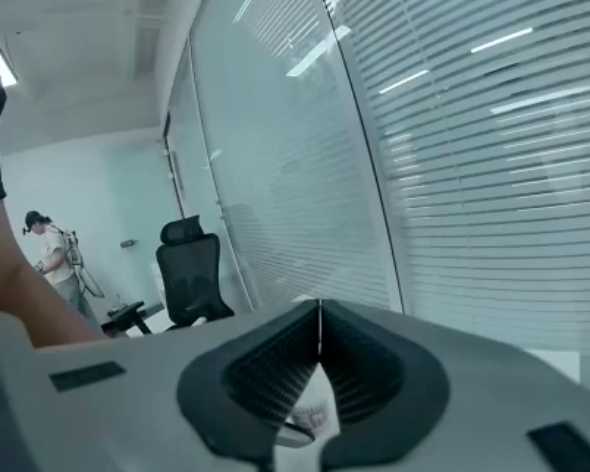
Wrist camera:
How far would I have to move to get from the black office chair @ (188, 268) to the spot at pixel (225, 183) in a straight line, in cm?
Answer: Approx. 66 cm
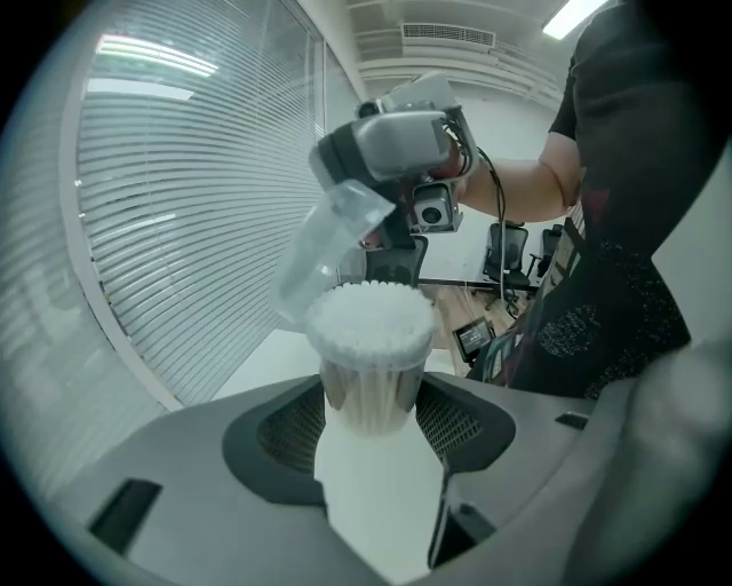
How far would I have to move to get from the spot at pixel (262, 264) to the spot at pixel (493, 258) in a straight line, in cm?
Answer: Approx. 234 cm
